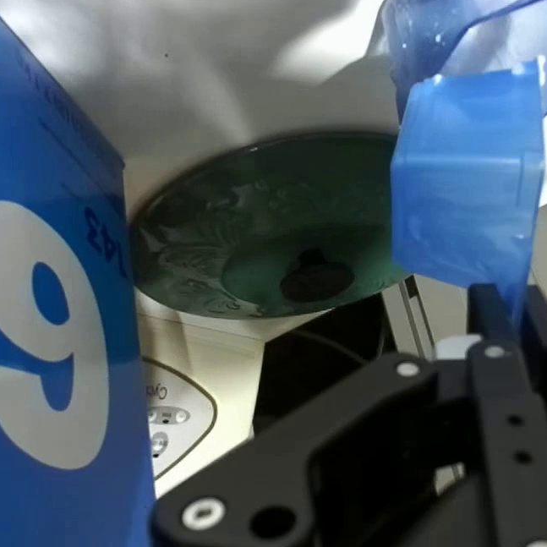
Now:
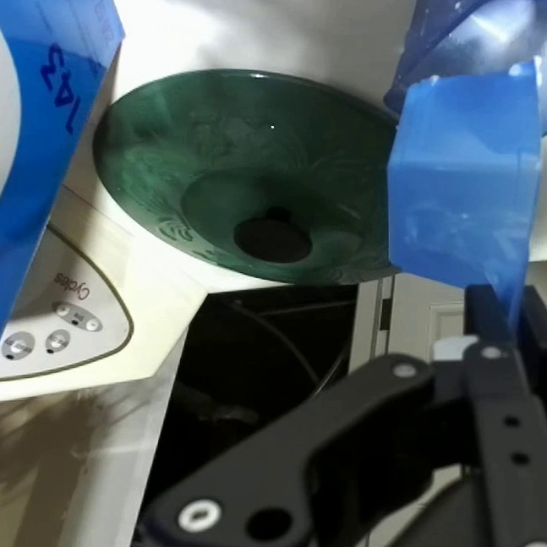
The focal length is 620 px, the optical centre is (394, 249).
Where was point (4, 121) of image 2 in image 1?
[86, 305]
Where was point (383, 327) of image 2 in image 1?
[412, 295]
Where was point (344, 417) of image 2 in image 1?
on the gripper
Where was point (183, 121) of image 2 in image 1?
[202, 214]
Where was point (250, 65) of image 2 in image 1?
[246, 141]
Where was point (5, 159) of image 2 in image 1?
[99, 333]
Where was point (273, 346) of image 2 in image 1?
[316, 349]
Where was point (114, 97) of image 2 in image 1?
[130, 217]
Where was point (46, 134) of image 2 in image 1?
[114, 291]
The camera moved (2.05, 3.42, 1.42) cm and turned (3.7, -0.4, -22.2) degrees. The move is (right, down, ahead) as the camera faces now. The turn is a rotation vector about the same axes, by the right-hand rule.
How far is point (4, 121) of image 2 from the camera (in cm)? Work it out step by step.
In image 1: (86, 305)
Lens distortion: small
Corrected for the turn = (86, 305) rotated by (-3.7, 0.4, 22.2) degrees = (85, 224)
Parallax in y = 224 - 121 = 103 px
Pixels from centre = 224 - 249 = -25 px
Depth = (focal length * move down - pixels from centre * move ahead) / parallax = (620 * 3.42 - (-25) * 1.42) / 103 = (2120.4 - (-35.5)) / 103 = 2155.9 / 103 = 20.9 cm
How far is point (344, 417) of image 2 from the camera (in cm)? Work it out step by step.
In image 1: it moves with the camera, so can't triangulate
Estimated depth: about 10.4 cm
